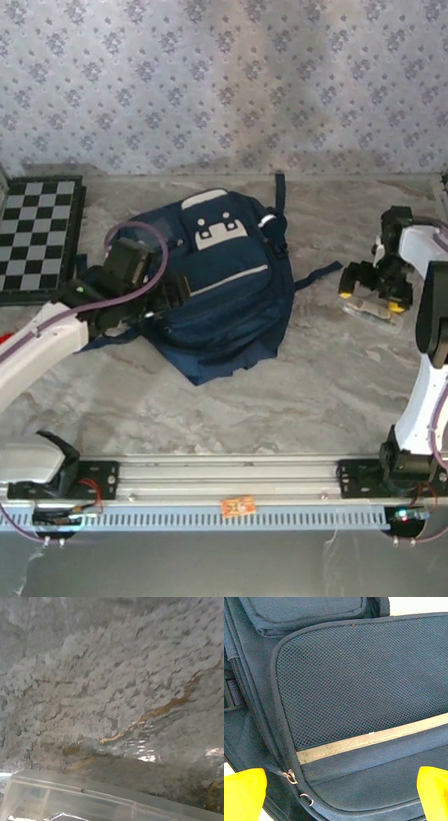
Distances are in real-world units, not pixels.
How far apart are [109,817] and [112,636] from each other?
5.8 cm

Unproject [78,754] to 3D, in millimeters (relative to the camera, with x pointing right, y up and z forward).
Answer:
(-12, -16, 101)

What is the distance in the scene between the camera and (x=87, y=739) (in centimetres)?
9.7

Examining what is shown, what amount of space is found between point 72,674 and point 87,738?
0.02 metres

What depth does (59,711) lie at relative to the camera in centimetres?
9.4

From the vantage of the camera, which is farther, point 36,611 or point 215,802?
point 215,802

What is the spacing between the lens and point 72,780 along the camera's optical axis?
0.330 ft

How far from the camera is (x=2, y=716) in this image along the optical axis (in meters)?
0.10

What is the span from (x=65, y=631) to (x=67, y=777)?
0.05m

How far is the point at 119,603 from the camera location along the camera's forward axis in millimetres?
76

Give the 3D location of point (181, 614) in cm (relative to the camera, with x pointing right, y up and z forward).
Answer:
(1.9, 2.6, 7.5)

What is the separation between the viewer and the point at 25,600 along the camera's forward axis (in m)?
0.08

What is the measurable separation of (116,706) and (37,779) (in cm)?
3.9

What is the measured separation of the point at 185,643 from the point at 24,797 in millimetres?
74

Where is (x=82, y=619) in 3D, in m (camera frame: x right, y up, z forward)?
(-0.008, 0.026, 0.080)

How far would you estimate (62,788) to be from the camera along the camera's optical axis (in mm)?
95

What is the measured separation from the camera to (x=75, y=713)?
0.09 metres

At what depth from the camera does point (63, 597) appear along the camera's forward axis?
78 mm

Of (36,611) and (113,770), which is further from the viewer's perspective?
(113,770)

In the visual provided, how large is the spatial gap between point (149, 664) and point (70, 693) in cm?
2.7

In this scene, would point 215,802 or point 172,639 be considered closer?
point 172,639
